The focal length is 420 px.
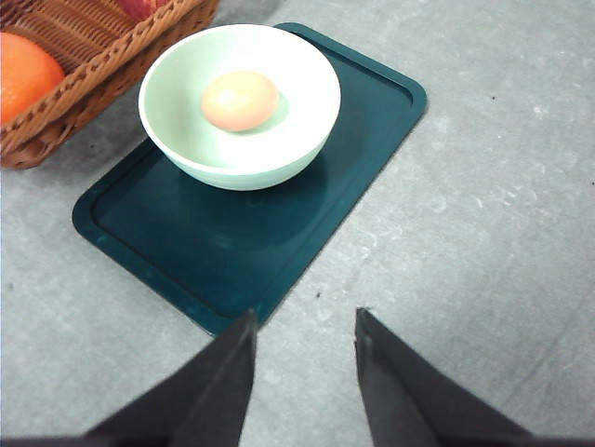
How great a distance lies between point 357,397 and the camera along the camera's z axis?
25.8 centimetres

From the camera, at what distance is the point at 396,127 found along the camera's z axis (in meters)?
0.348

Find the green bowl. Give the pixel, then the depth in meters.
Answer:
[297,103], 0.324 meters

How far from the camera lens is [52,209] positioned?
1.011 feet

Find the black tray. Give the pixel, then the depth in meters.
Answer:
[233,242], 0.298 meters

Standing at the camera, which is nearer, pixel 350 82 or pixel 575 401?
pixel 575 401

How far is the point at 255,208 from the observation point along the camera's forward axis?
312mm

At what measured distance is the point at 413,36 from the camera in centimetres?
40.6

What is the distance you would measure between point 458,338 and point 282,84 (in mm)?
226

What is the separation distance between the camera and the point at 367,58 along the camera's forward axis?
1.243 feet

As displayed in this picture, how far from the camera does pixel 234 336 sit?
106 millimetres

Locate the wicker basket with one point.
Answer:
(94,56)

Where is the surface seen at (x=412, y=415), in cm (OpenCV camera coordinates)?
(1.9, 3.5, 7.6)

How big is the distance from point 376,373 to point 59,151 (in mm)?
326

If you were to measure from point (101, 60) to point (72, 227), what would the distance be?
11.9 centimetres

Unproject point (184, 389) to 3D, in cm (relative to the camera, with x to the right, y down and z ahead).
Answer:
(-2.3, 3.2, 8.0)

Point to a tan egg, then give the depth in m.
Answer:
(240, 101), 0.307 m

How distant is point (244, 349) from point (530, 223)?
284 millimetres

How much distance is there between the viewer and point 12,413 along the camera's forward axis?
24.5 centimetres

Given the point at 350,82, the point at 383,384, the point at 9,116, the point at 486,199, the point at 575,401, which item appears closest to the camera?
the point at 383,384

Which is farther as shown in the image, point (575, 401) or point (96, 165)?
point (96, 165)
